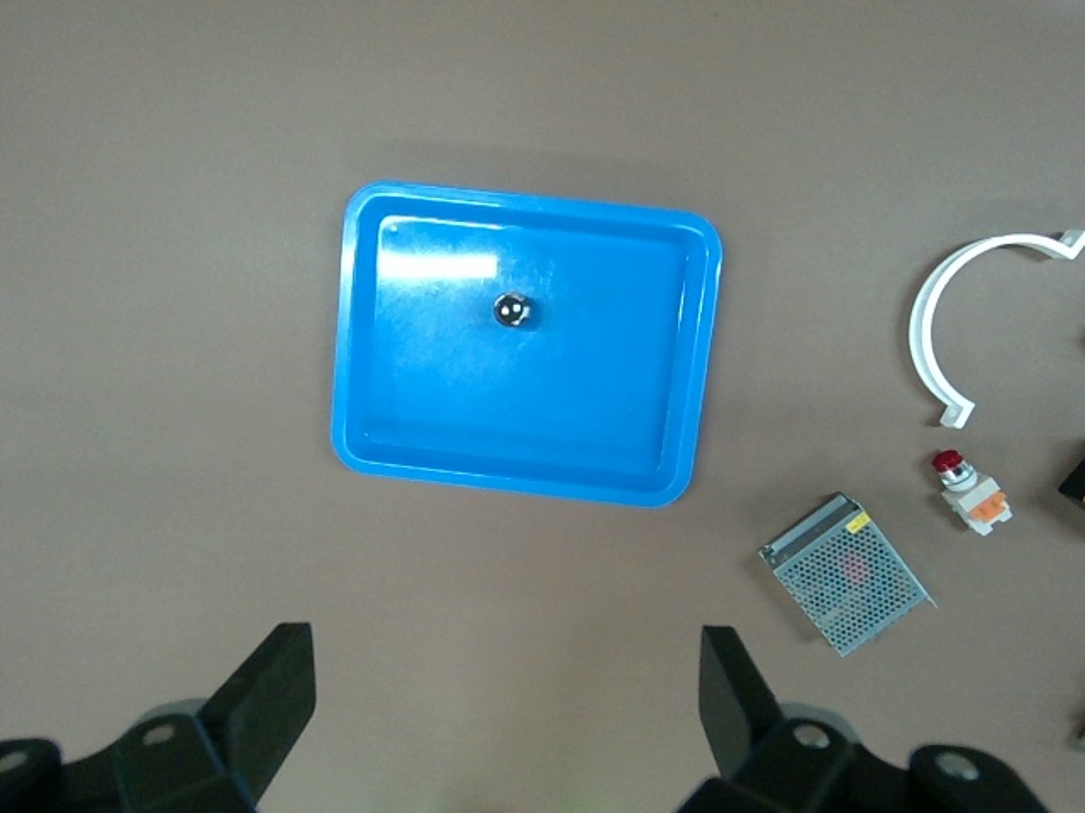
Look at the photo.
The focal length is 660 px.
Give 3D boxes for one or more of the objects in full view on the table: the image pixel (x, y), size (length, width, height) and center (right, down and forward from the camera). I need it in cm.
1. metal power supply: [836, 564]; [12.7, 9.9, 3.7]; [28.2, 15.7, 61.4] cm
2. blue plastic tray: [489, 339]; [33.1, 26.1, 2.9]; [-1.9, -5.4, 60.3] cm

